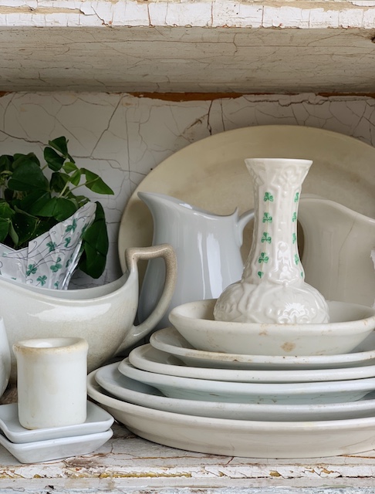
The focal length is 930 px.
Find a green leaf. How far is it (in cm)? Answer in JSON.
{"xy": [95, 245], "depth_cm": 114.3}
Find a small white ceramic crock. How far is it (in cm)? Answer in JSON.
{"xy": [52, 381], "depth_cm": 83.7}
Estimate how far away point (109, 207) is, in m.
1.218
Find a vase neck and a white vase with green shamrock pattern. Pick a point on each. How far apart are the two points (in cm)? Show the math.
Vase neck: pixel (276, 221), depth ≈ 94.1 cm
White vase with green shamrock pattern: pixel (274, 254), depth ≈ 93.8 cm
Gap across the image ≈ 3.4 cm
Depth gap = 94.1 - 93.8 = 0.3 cm
Total distance = √(gap across the image² + depth gap²) = √(3.4² + 0.3²) = 3.4 cm
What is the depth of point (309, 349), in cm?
86.1
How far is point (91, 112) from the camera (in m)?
1.215
